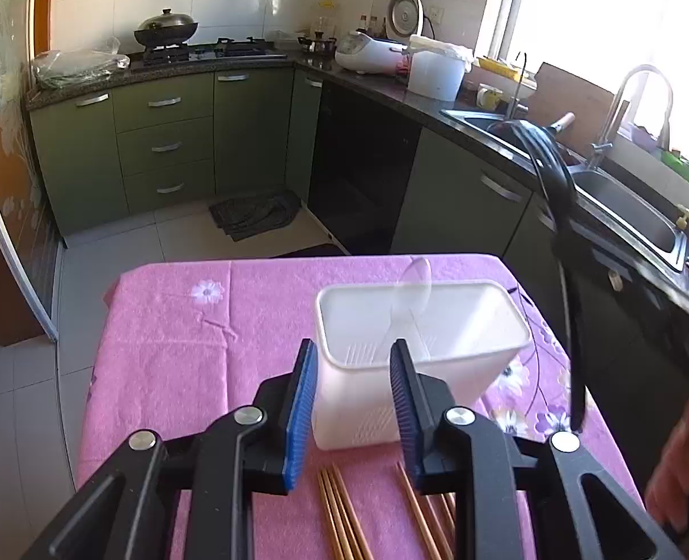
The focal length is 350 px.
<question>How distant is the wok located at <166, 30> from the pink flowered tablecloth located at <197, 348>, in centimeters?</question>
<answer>It's about 154 cm.</answer>
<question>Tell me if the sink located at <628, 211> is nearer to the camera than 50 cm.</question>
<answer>nope</answer>
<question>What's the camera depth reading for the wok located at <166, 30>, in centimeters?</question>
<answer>Somewhere near 111 cm.</answer>
